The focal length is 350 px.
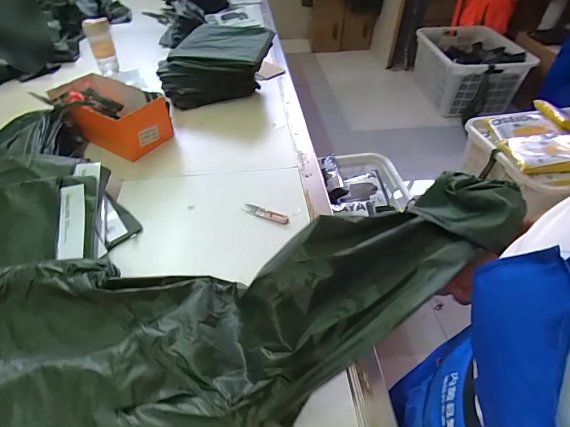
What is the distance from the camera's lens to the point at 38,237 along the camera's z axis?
66.5 centimetres

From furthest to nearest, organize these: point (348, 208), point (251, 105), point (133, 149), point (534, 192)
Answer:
point (534, 192), point (348, 208), point (251, 105), point (133, 149)

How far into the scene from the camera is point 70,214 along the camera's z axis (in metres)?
0.659

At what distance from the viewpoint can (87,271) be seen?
1.790 ft

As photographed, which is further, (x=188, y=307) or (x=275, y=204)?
(x=275, y=204)

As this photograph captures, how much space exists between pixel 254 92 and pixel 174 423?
3.158 ft

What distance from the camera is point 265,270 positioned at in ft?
1.636

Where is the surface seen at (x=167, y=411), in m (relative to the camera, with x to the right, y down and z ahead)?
(-0.152, 0.257, 0.445)

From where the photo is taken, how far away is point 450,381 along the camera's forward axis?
0.374 meters

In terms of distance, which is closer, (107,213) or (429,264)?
(429,264)

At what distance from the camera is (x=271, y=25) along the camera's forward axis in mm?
1821

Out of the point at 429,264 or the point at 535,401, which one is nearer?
the point at 535,401

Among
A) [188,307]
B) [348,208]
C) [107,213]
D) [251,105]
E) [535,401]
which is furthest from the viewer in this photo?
[348,208]

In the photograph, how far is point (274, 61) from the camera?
1.324 metres

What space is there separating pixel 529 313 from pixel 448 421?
20.5cm

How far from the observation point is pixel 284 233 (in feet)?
2.271

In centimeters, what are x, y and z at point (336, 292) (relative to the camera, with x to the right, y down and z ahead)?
(6.7, 10.5, 47.3)

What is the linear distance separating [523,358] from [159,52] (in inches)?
73.72

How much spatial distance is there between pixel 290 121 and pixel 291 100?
132mm

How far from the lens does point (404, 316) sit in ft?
1.470

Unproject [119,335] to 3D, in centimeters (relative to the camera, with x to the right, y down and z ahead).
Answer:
(-25.0, 18.5, 51.4)

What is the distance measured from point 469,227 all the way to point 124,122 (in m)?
0.736

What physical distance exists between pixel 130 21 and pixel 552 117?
92.36 inches
